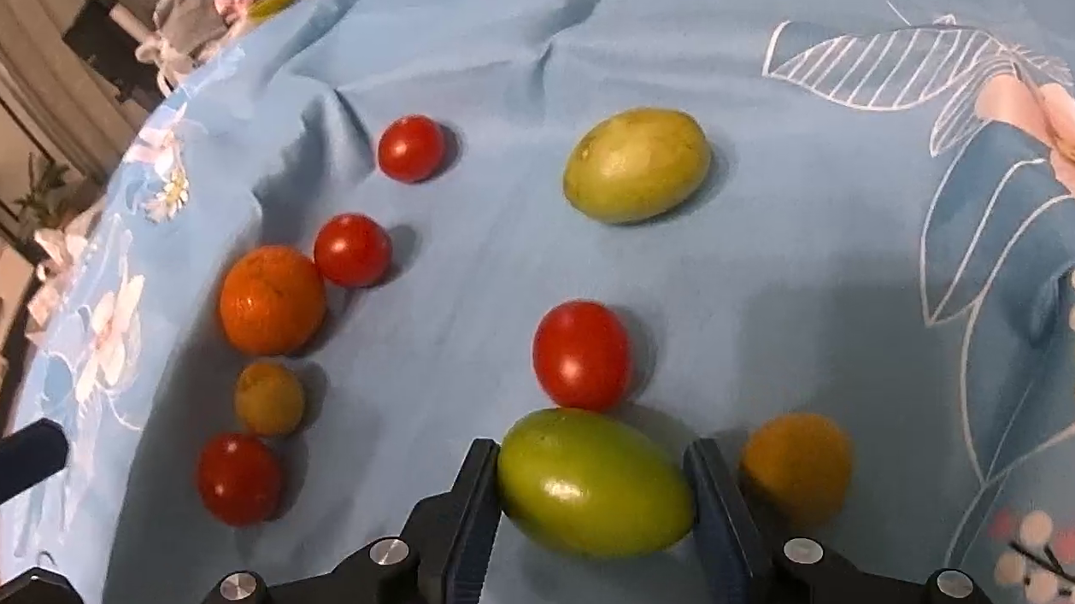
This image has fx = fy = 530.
Gust hitting the orange at pixel (272, 307) on its outward-facing side: would it move left or right in the photo? right
An arrow in the image starts at the glossy green oval fruit at pixel (585, 484) and ends at the orange at pixel (272, 307). Ignoring vertical movement, which way does it point, right or left? left
Moving straight from the camera at a steady speed, which of the orange at pixel (272, 307) or the glossy green oval fruit at pixel (585, 484) would be reached sooner? the glossy green oval fruit
Suppose the wrist-camera picture is spun 180 degrees. Of the glossy green oval fruit at pixel (585, 484) or the orange at pixel (272, 307), which ends up closer to the image's top? the glossy green oval fruit
Does `assert z(the glossy green oval fruit at pixel (585, 484)) <= z(the orange at pixel (272, 307))` pass, with z the distance along the camera's optical axis? yes
